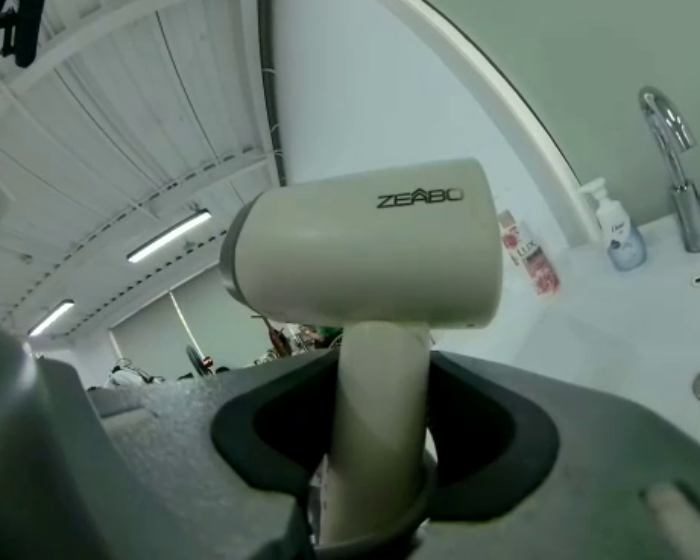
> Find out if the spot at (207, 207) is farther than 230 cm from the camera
yes
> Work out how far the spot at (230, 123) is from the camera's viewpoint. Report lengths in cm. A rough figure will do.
approx. 181 cm
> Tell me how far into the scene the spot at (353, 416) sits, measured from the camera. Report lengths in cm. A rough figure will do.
approx. 9 cm
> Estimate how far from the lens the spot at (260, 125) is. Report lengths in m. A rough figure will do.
approx. 1.82 m
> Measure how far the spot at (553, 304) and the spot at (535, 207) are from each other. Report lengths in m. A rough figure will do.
approx. 0.23 m
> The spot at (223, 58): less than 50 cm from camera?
no
